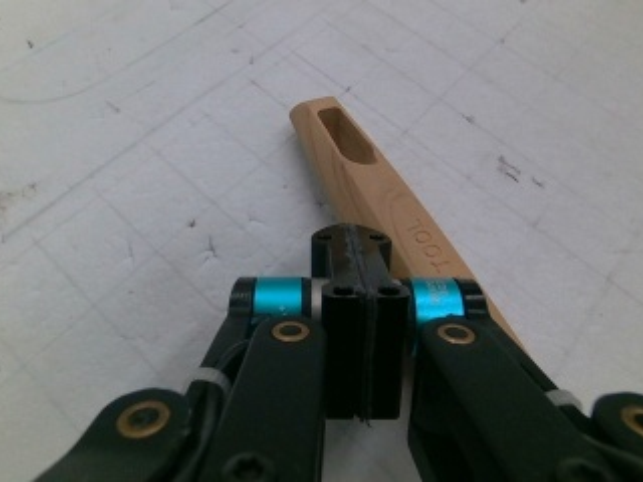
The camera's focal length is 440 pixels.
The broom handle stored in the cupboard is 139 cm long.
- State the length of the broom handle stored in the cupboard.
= 139 cm
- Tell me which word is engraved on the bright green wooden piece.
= The wooden piece is light brown, not green, and the word on it appears to be "TOOL".
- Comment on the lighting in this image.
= The lighting is soft and diffuse, with only faint shadows.
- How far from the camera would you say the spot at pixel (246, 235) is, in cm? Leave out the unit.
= 11.6
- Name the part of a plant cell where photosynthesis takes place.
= The chloroplast
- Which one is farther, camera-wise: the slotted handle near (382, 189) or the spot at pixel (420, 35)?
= spot at pixel (420, 35)
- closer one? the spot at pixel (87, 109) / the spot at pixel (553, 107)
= spot at pixel (87, 109)
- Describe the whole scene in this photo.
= A black robotic gripper with turquoise bands and brass-coloured rings reaches in from the bottom of the view, its jaws closed together. Beyond and partly behind it, a light brown wooden piece with a slot near one end lies on a pale surface. The surface is marked with faint lines and small dark scuffs.
